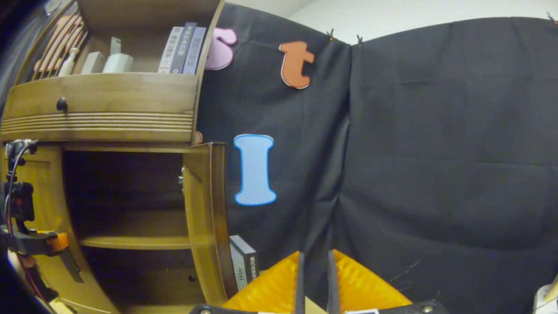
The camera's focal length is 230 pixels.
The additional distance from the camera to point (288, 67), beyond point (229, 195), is 5.5 in.
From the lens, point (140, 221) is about 19.6 in away.
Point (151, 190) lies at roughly 24.7 in from the camera.
